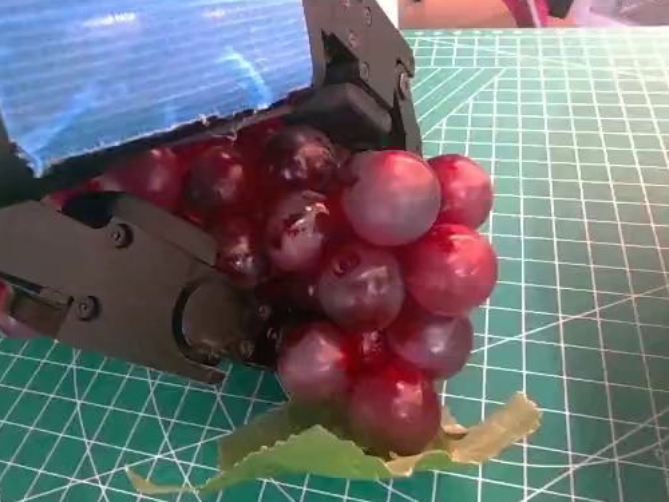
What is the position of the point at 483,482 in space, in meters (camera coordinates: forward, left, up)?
(0.113, -0.032, -0.050)

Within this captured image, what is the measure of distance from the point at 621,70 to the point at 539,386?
15.5 centimetres

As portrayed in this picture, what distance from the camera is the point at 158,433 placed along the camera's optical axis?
0.427 feet

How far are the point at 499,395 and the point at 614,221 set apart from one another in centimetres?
7.0

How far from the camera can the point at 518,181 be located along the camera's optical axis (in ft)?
0.579

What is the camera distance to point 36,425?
13.6cm

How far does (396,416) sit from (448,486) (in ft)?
0.092

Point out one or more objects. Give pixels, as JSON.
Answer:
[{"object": "green leaf", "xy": [345, 450]}]

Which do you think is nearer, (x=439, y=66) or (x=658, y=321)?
(x=658, y=321)

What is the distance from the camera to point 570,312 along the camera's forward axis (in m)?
0.139

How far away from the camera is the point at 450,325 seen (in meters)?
0.103

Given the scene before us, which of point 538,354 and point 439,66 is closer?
point 538,354

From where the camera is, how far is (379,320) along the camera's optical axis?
0.335 feet

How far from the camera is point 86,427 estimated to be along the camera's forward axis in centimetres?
13.3

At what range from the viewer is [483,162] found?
0.609ft

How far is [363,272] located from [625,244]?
94mm

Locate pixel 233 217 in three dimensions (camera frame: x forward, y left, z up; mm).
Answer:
(103, 20, 7)
